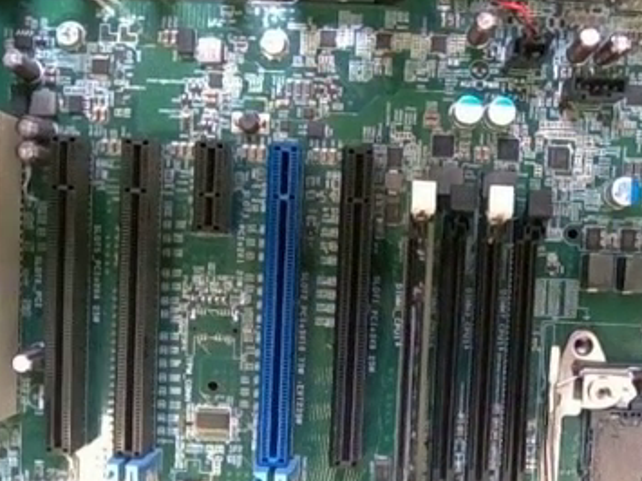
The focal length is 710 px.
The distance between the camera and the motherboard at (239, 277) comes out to 210 mm.
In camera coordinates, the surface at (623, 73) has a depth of 204 mm.
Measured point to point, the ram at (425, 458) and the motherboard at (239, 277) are 75 mm apart.
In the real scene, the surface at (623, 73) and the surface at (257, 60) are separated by 105 mm, point to point.
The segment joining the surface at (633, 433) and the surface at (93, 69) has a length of 189 mm.
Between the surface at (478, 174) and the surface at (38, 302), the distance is 134 mm.
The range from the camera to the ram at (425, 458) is 199 mm.
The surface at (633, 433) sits 198 mm from the camera.
